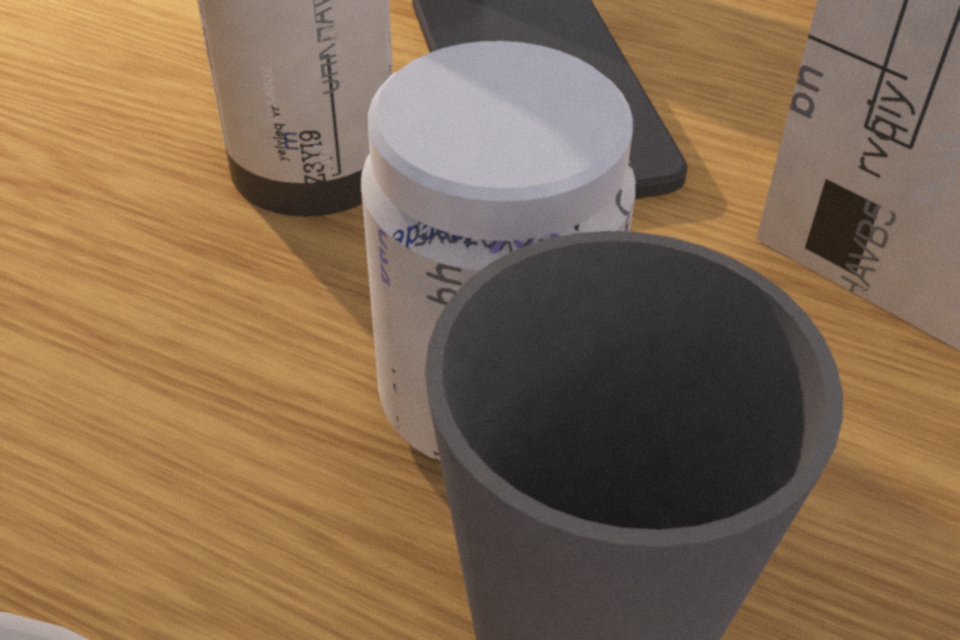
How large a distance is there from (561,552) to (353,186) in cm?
22.4

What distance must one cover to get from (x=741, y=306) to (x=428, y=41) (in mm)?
267

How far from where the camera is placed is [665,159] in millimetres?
390

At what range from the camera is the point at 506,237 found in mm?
241

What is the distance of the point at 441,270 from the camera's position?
0.813 ft

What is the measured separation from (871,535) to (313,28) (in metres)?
0.21

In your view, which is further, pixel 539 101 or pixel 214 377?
pixel 214 377

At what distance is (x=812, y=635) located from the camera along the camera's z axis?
0.894 feet

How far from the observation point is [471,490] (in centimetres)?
18.2

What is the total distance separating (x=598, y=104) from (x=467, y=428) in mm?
85

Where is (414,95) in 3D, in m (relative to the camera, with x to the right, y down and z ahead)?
(-0.015, -0.052, 0.256)

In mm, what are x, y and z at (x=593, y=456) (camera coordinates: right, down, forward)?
(26, 32, 256)

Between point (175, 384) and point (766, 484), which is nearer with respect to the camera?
point (766, 484)

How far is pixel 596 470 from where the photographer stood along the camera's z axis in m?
0.26

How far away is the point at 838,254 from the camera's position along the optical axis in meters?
0.35

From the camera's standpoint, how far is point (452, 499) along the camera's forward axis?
0.20m

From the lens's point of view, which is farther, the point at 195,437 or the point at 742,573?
the point at 195,437
